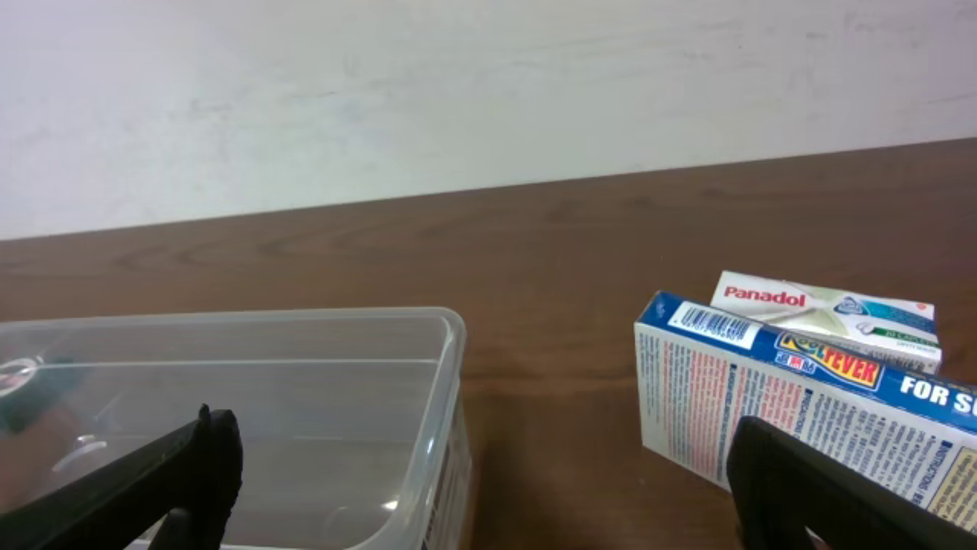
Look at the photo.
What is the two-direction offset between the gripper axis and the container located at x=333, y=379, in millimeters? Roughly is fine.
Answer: left: 88 mm / down: 104 mm
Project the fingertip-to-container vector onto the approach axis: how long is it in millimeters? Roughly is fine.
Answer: approx. 163 mm
